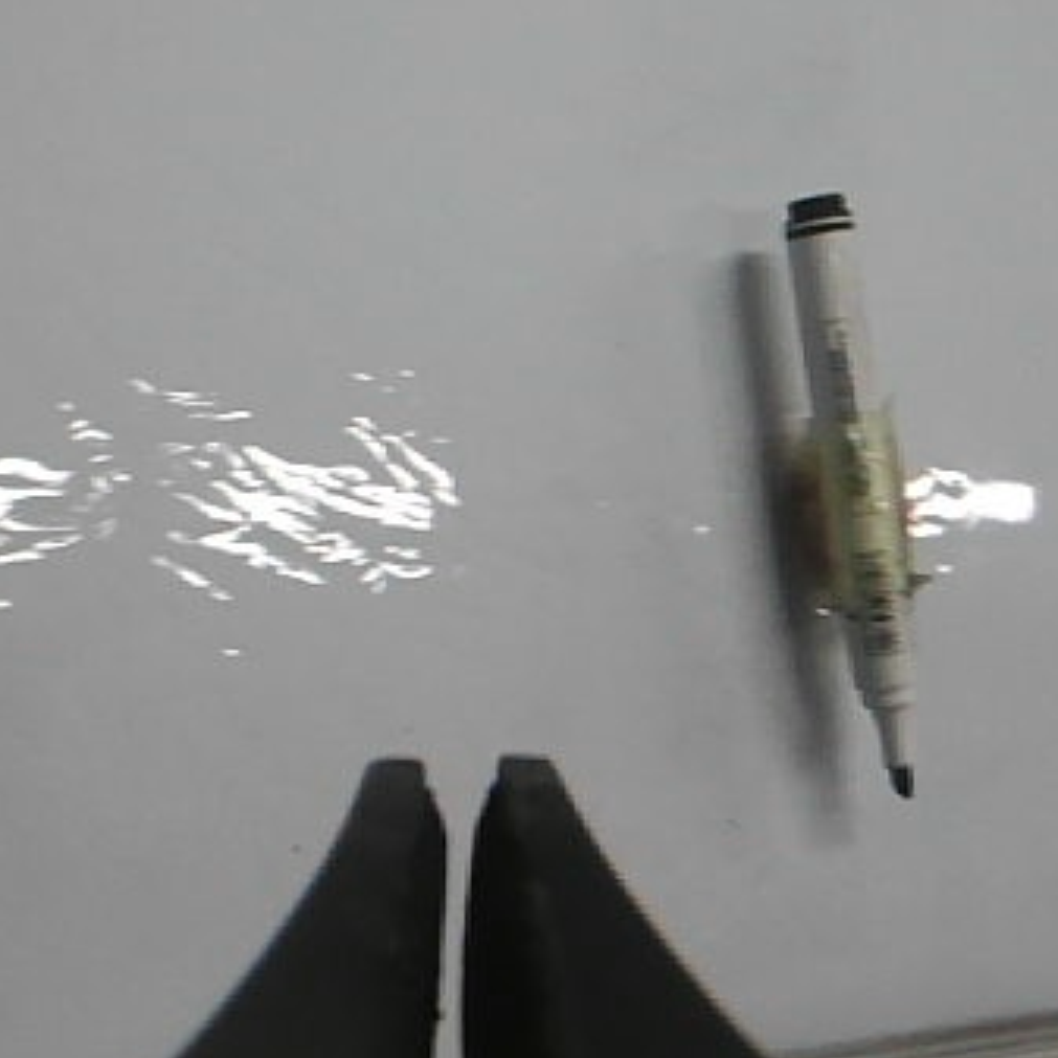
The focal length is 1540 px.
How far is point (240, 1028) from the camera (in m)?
0.077
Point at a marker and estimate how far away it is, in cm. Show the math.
Position in the image: (852, 437)
Endpoints: (824, 195), (897, 790)
Apparent span = sqrt((897 - 824)^2 + (790 - 195)^2) = 599 px
True span ≈ 13.5 cm
Depth = focal length * true span / apparent span = 1540 * 13.5 / 599 = 34.7 cm
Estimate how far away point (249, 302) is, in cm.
31.0
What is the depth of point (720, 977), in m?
0.339
